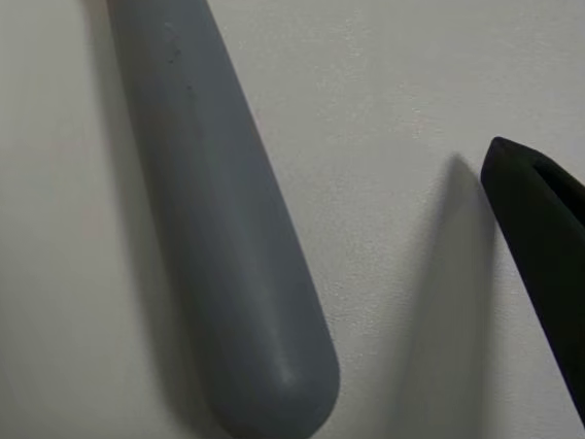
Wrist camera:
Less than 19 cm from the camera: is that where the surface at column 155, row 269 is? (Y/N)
Y.

